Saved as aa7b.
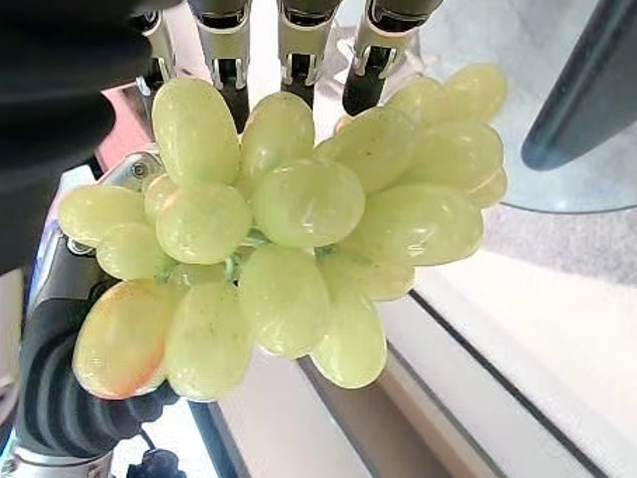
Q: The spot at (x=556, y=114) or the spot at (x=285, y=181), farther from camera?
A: spot at (x=556, y=114)
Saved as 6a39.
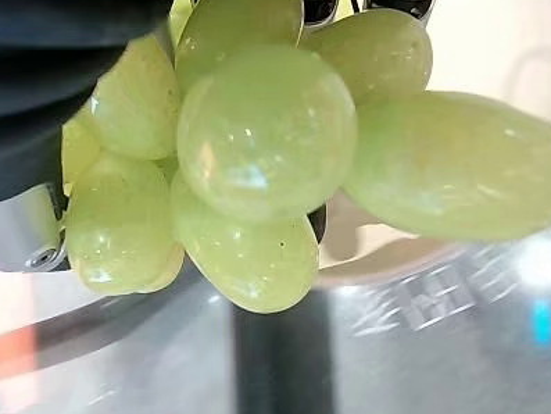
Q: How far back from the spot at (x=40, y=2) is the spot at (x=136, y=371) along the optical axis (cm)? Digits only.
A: 28.3
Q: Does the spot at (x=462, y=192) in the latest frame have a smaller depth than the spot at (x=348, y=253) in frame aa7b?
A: yep
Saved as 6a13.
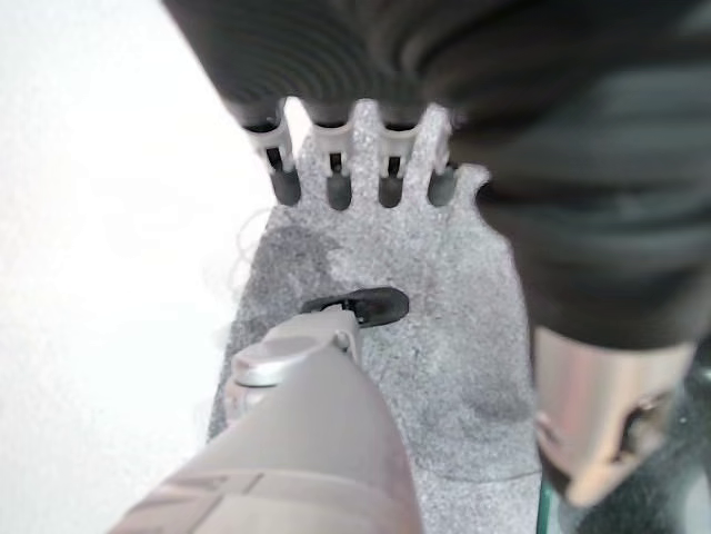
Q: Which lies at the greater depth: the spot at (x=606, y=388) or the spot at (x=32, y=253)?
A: spot at (x=32, y=253)
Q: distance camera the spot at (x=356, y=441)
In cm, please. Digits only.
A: 15.7
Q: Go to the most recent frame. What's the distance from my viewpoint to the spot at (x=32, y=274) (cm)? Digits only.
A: 62.6
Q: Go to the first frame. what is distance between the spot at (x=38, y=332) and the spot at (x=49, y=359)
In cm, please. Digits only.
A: 1.2
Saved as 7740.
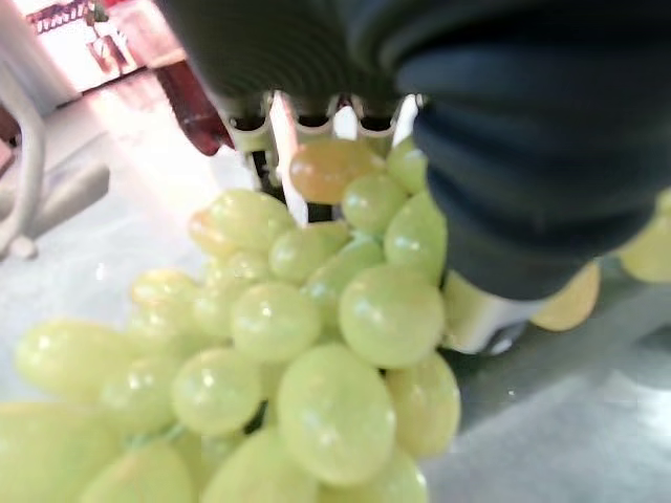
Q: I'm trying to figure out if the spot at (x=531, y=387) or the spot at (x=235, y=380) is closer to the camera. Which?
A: spot at (x=235, y=380)
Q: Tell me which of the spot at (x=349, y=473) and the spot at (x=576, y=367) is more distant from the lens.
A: spot at (x=576, y=367)
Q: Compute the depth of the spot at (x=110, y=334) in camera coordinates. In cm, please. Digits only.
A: 8.9
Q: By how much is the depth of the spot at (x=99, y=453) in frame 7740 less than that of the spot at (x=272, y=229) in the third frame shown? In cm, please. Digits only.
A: 57.6
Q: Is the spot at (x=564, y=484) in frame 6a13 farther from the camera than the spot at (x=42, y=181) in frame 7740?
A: nope
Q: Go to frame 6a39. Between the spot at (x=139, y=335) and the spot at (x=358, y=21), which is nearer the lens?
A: spot at (x=358, y=21)
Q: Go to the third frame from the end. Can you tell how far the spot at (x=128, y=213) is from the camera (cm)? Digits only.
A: 10.0
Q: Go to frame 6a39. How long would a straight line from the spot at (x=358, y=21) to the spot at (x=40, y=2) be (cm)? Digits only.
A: 8.2
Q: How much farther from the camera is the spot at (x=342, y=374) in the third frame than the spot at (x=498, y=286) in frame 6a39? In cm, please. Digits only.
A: 4.2
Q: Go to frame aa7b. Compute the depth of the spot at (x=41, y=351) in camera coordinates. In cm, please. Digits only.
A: 14.4
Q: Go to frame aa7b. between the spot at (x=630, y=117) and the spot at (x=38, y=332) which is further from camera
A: spot at (x=630, y=117)
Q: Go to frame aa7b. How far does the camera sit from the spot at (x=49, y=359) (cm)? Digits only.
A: 14.4
